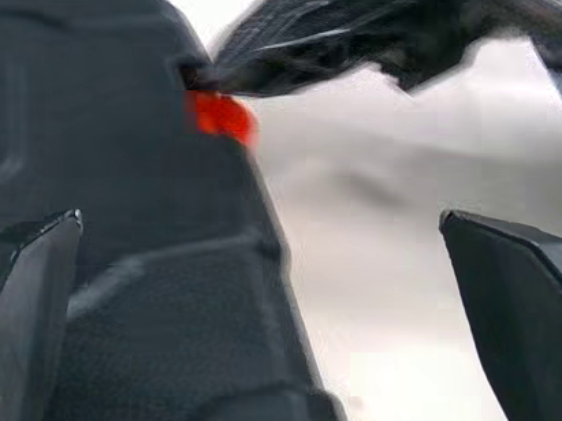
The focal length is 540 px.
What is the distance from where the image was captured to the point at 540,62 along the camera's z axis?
32.7 cm

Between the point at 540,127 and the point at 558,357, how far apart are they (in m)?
0.230

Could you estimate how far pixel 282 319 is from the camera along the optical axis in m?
0.121

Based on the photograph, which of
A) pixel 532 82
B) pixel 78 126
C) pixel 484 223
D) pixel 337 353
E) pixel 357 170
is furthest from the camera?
pixel 532 82

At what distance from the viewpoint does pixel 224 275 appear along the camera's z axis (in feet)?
0.401

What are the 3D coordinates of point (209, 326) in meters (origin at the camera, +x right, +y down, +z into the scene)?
(-0.015, 0.025, 0.114)

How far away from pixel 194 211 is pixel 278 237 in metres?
0.056

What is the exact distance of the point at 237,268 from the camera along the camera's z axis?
12.5 cm

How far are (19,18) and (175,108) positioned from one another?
0.070m

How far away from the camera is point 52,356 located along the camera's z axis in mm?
82

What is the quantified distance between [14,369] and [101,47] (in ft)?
0.418

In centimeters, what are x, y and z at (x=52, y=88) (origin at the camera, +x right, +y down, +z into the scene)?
(-6.6, -3.6, 15.0)

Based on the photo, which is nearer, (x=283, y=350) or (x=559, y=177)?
(x=283, y=350)

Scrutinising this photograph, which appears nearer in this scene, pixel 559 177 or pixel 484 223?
pixel 484 223

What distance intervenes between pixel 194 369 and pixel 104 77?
9.6cm

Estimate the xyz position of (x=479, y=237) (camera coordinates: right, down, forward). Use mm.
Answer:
(32, 4, 94)

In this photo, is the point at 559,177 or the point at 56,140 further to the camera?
the point at 559,177

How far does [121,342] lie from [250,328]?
2.7cm

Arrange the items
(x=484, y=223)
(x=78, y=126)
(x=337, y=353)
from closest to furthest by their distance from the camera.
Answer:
1. (x=484, y=223)
2. (x=78, y=126)
3. (x=337, y=353)

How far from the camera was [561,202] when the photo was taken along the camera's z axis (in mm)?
239

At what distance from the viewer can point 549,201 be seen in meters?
0.238

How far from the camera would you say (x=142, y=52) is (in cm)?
16.9

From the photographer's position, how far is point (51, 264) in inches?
3.27
